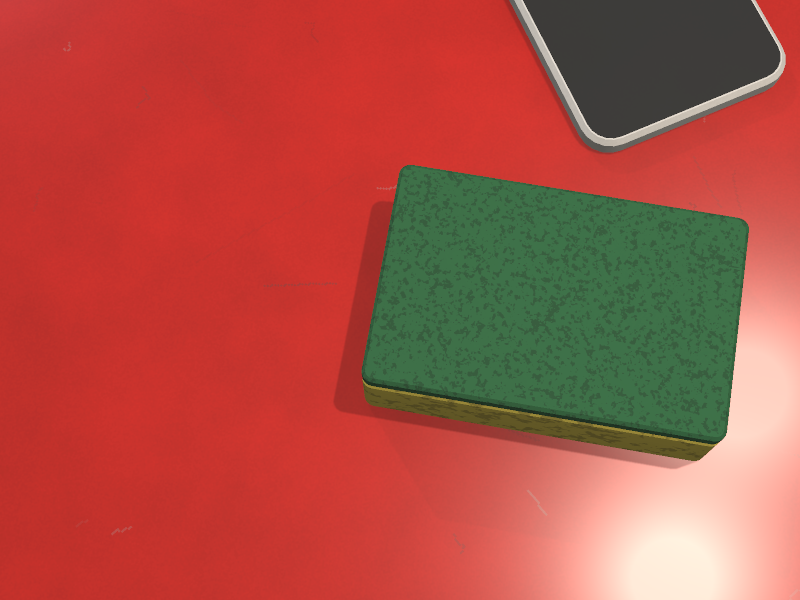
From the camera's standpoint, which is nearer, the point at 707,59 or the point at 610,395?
the point at 610,395

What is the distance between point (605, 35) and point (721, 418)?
133 millimetres

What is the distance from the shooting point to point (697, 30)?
1.424ft

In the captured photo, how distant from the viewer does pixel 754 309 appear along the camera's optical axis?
41.5 centimetres

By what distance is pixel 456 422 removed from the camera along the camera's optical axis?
0.41 metres

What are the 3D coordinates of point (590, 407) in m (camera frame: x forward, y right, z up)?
(0.374, 0.052, -0.029)

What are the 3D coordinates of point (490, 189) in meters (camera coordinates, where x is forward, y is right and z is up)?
(0.393, 0.026, 0.032)

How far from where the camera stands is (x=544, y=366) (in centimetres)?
37.7

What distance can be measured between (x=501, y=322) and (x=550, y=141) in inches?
3.08

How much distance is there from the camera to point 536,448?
40.3cm

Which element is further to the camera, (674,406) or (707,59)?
(707,59)

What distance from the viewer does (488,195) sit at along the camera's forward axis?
0.39 meters

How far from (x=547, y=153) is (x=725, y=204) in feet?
0.19

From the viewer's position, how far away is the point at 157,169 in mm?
430

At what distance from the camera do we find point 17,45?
0.44 meters

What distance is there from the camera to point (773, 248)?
42.1cm

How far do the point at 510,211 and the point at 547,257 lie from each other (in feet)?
0.06

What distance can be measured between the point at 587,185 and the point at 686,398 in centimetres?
8.4

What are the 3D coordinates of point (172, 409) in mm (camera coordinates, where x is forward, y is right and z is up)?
(407, -68, -33)

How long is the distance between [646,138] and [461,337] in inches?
3.88
